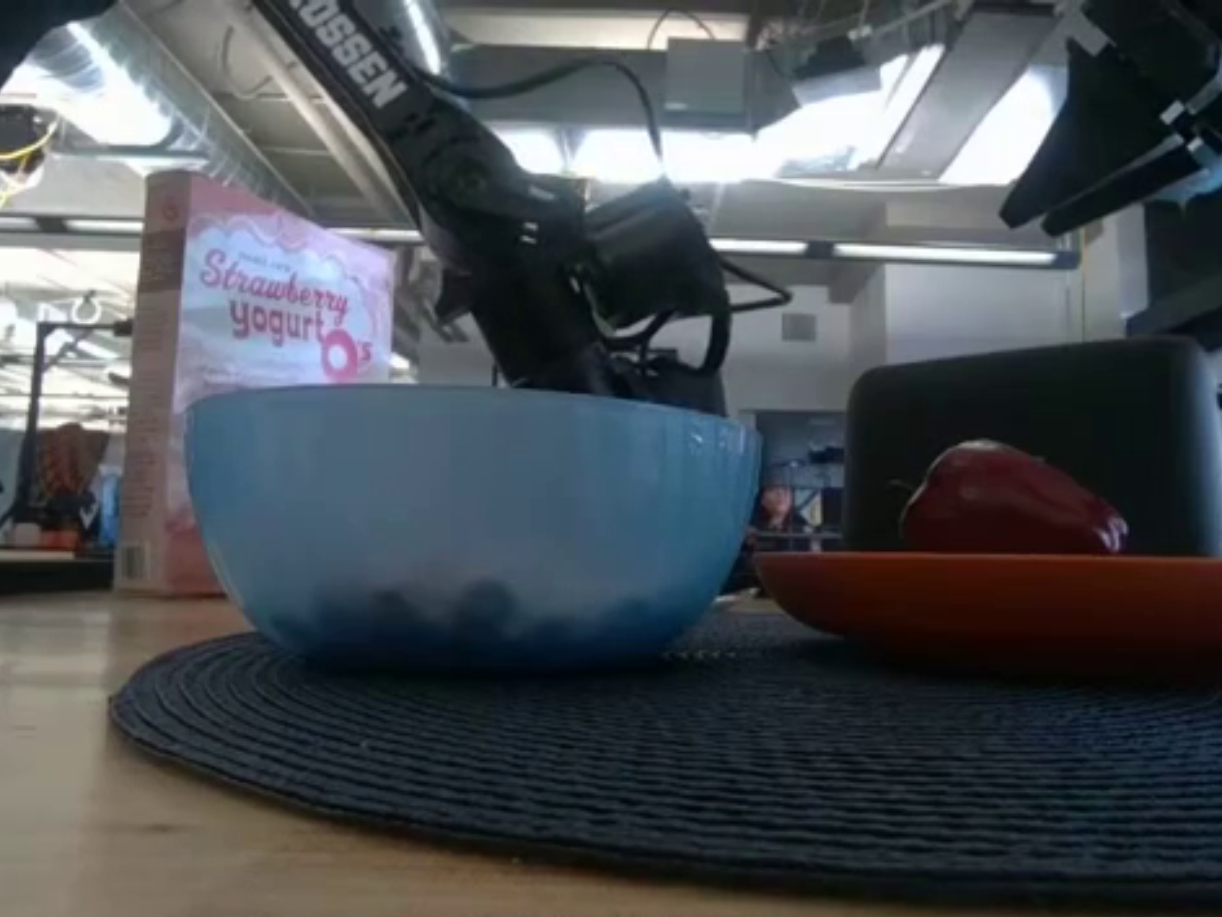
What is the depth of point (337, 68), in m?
0.433
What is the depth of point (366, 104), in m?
0.435
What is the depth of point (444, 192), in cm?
42.5
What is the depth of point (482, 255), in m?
0.447
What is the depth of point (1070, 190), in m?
0.367
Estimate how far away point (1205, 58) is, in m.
0.296
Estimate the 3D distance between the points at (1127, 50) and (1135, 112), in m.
0.041
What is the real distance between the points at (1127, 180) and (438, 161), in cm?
35.1
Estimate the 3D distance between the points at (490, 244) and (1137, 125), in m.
0.295
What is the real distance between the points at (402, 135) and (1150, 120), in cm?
34.0
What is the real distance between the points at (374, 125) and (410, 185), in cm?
4.1
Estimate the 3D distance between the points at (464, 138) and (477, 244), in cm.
5.5
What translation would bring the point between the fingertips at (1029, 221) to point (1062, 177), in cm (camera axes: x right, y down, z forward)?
-1.0, -0.3, -5.7
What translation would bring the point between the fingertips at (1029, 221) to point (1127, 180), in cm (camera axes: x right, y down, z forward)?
5.4, -2.4, 0.8
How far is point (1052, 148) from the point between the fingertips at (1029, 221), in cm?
6.2
